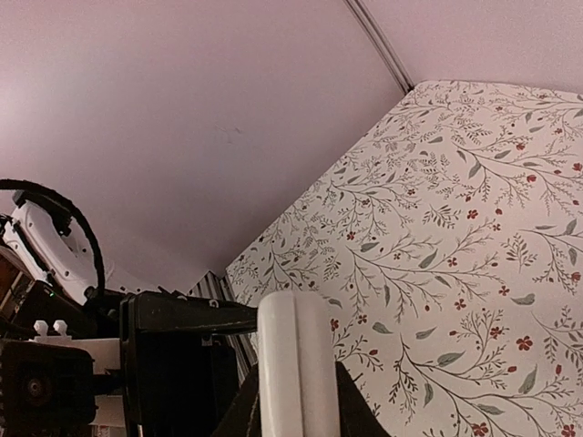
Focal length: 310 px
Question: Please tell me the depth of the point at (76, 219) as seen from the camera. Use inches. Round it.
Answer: 15 inches.

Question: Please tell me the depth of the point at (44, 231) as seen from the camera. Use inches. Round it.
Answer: 11 inches.

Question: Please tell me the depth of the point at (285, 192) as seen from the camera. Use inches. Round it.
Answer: 30 inches.

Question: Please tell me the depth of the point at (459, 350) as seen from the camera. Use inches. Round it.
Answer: 11 inches.

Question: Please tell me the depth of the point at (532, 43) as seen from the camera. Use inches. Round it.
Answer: 15 inches.

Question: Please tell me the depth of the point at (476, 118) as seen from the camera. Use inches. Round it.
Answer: 19 inches.

